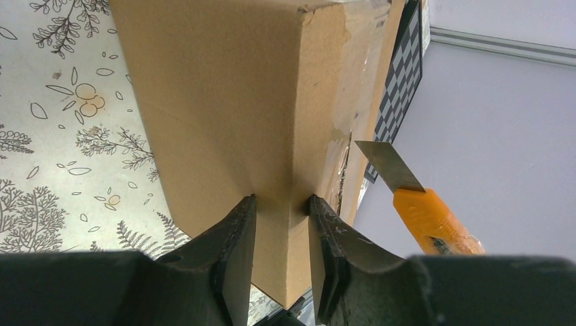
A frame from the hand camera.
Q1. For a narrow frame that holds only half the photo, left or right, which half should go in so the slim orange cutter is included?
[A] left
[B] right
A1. B

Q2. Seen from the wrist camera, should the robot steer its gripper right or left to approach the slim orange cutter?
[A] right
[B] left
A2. A

